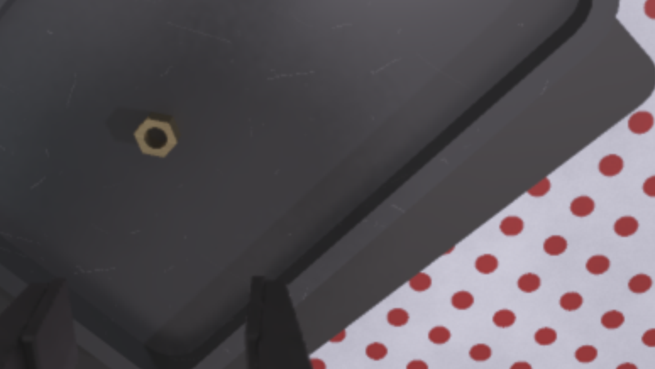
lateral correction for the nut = Left by 3 cm
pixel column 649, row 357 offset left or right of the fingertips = Right by 16 cm
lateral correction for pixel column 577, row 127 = Right
